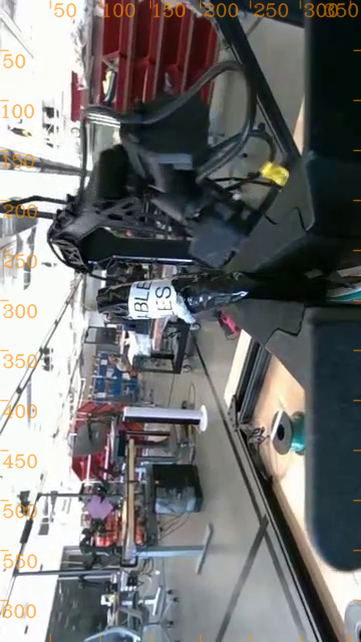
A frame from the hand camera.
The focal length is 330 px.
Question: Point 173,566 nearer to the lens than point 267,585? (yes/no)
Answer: no

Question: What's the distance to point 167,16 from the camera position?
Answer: 10.9 feet

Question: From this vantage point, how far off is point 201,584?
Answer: 9.9 feet

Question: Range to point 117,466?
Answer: 11.8 feet

